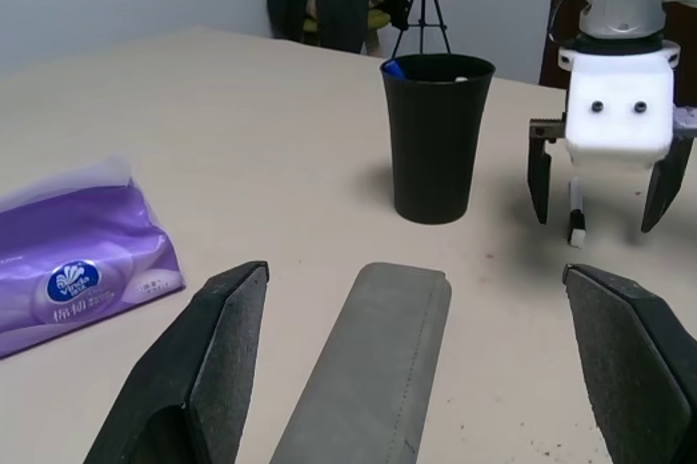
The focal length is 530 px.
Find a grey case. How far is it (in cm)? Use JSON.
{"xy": [357, 419], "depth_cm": 22.5}
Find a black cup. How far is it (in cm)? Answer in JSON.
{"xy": [435, 108], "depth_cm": 35.2}
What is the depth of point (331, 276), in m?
0.35
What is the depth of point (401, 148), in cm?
38.4
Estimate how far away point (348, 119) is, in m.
0.62
